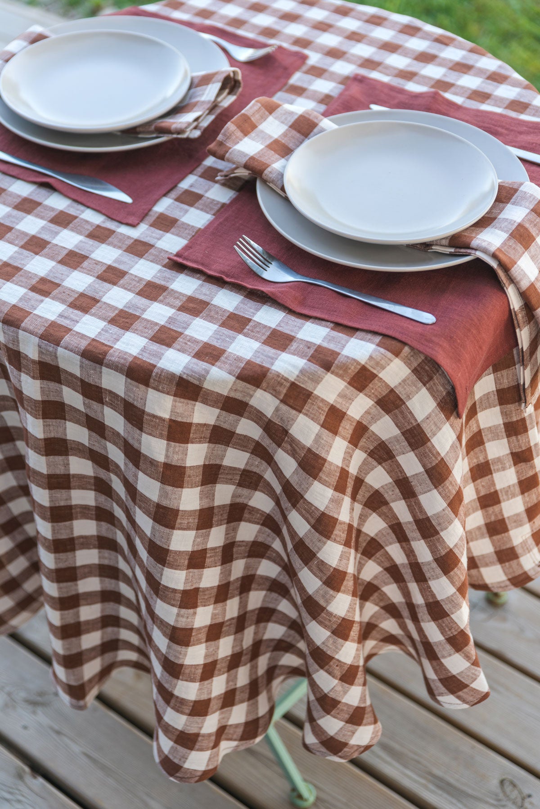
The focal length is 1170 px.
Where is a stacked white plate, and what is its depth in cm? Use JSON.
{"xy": [388, 188], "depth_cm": 117.1}
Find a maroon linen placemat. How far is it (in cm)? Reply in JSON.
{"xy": [427, 290], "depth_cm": 110.1}
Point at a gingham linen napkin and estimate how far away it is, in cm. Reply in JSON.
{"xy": [266, 140], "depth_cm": 119.7}
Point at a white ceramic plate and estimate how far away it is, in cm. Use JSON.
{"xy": [368, 251], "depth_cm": 112.0}
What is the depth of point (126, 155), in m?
1.271
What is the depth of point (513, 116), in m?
1.308
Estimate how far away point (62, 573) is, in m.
1.244
